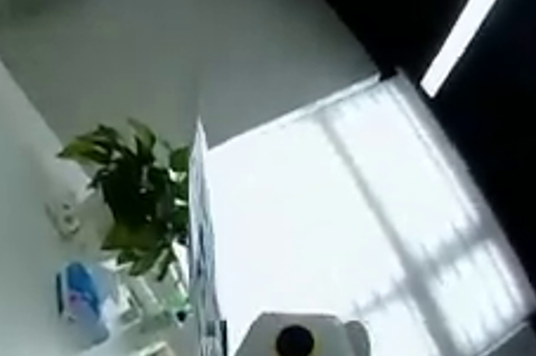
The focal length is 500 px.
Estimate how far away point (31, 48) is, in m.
2.813
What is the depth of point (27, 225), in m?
0.869
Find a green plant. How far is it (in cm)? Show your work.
Location: (138, 175)
Edge pixels: (112, 128), (173, 258)
Span in the image = √((173 − 112)² + (258 − 128)²) = 144 px
Physical span ≈ 34.6 cm
Depth = focal length × physical span ÷ span in the image = 500 × 34.6 ÷ 144 = 120.1 cm
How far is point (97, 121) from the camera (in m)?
2.694
